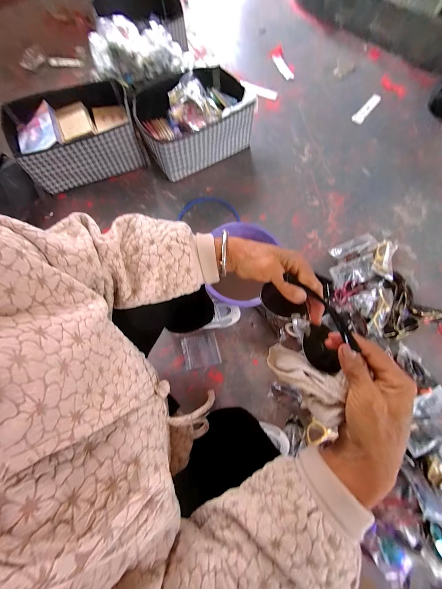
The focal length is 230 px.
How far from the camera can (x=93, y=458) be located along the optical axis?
6.08 inches

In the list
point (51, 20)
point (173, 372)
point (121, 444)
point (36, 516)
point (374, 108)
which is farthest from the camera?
point (51, 20)

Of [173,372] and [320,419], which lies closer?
[320,419]

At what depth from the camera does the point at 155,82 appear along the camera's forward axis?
3.292 ft

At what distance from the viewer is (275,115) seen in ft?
3.814

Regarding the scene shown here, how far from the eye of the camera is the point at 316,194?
3.280 ft

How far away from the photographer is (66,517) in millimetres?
121

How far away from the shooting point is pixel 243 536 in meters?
0.219

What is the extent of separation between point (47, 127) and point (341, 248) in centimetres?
116.7

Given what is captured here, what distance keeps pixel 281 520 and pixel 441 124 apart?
1.849 m

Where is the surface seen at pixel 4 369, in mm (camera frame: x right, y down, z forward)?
(-114, 39, 121)

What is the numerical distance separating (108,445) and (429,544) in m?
0.866

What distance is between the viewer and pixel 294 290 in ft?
0.830

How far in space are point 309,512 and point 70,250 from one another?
331 mm

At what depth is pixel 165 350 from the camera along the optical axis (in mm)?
743

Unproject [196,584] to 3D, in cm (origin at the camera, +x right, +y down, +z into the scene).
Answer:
(-2.0, 23.0, 18.3)

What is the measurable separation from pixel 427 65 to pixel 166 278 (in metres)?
2.240

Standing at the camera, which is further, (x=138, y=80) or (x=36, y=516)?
(x=138, y=80)

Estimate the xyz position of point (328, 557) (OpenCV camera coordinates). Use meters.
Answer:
(0.084, 0.206, 0.180)

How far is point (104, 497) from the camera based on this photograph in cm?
14.2

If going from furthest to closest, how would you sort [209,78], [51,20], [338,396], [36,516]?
1. [51,20]
2. [209,78]
3. [338,396]
4. [36,516]

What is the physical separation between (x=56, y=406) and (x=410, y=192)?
1396mm
